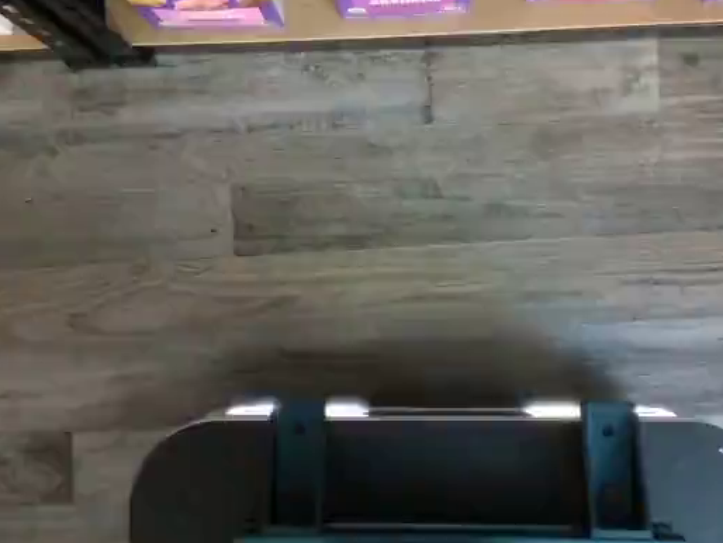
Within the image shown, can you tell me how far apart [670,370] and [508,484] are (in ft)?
1.315

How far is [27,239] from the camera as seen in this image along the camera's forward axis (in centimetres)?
101.8

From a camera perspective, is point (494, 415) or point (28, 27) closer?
point (494, 415)

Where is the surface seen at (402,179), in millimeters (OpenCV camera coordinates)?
(49, -108, 991)

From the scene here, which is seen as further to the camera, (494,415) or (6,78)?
(6,78)

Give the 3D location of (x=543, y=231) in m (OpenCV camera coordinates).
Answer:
(0.212, -0.047, 0.979)

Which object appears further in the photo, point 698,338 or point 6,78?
point 6,78

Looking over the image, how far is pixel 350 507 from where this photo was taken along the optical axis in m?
0.657

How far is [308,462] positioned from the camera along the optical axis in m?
0.647

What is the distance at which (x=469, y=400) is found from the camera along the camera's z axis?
3.206 ft

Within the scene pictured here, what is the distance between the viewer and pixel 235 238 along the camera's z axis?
1.002m

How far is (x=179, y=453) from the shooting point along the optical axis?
66.0 centimetres

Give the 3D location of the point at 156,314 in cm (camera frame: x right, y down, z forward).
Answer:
(-24.0, 5.1, 100.6)

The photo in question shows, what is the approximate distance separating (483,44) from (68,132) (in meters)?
0.497

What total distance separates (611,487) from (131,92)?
27.86 inches

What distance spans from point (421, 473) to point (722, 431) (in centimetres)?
23.3

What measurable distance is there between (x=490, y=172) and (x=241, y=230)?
29.9 centimetres

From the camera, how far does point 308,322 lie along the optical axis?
0.993 metres

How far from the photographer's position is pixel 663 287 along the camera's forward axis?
38.17 inches

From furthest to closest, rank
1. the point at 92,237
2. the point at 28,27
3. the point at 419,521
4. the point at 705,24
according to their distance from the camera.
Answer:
the point at 92,237 → the point at 705,24 → the point at 28,27 → the point at 419,521

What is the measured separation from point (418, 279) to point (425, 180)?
11.5 cm

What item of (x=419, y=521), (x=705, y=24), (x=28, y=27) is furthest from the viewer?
(x=705, y=24)

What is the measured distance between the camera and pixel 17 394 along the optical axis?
1.013 meters
